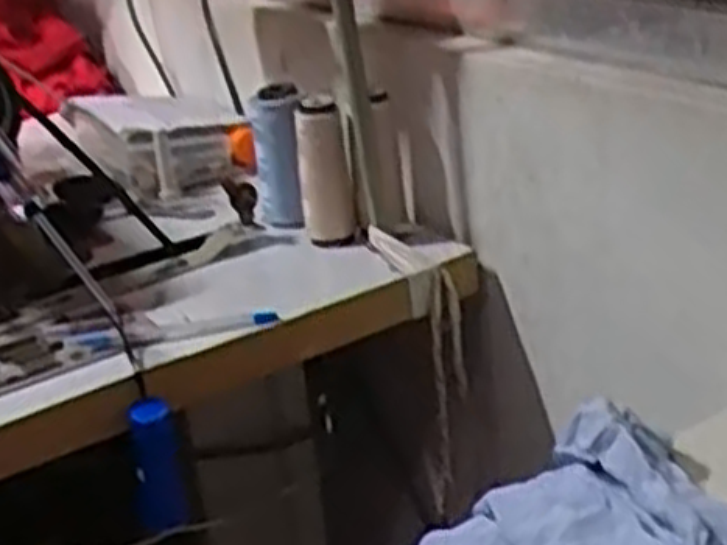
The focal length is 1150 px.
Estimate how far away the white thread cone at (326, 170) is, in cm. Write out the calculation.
Opposite edges: (313, 94), (334, 246)
Actual span: about 12.4 cm
Span in pixels = sqrt((334 - 313)^2 + (246 - 94)^2) = 153 px
Depth = focal length * actual span / span in pixels = 1150 * 12.4 / 153 = 93.2 cm
